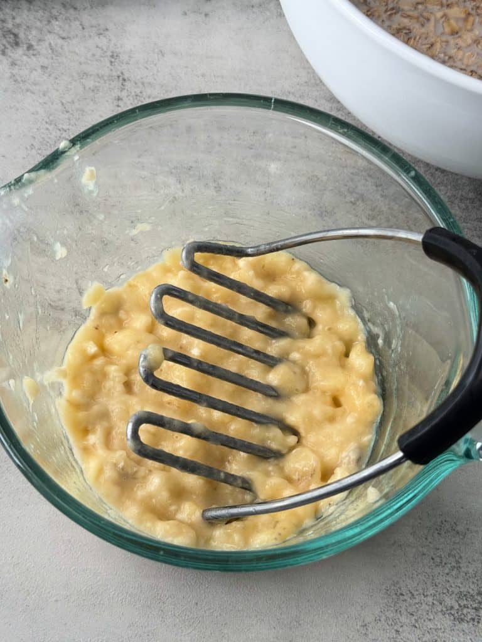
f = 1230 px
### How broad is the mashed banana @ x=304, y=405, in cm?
13.0cm

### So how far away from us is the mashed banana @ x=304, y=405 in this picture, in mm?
509mm

